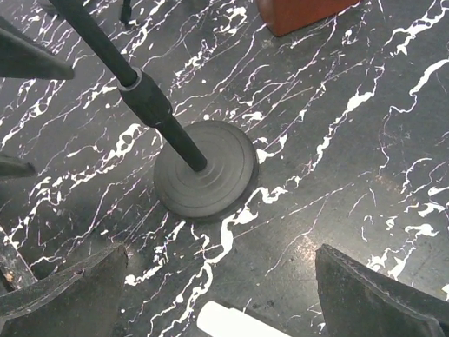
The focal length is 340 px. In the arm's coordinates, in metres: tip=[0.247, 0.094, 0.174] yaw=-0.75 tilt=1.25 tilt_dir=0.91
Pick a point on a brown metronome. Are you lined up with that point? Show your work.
Brown metronome: at (285, 13)
Where the gripper would land if it went straight down: (272, 295)
Error right in the picture ≈ 0.035 m
Error up in the picture ≈ 0.282 m
Picture right, in the arm's axes = (cos(yaw), sin(yaw)) = (cos(-0.75), sin(-0.75)) = (0.732, -0.682)
Picture up, in the arm's axes = (-sin(yaw), cos(yaw)) = (0.682, 0.732)
Move = error right × picture right + error up × picture up = 0.035 × (0.732, -0.682) + 0.282 × (0.682, 0.732) = (0.218, 0.183) m
Target = tip + move = (0.247, 0.094) + (0.218, 0.183) = (0.465, 0.277) m
Distance to move = √(0.218² + 0.183²) = 0.285 m
Lined up (within 0.02 m)? 0.285 ≥ 0.02, so no
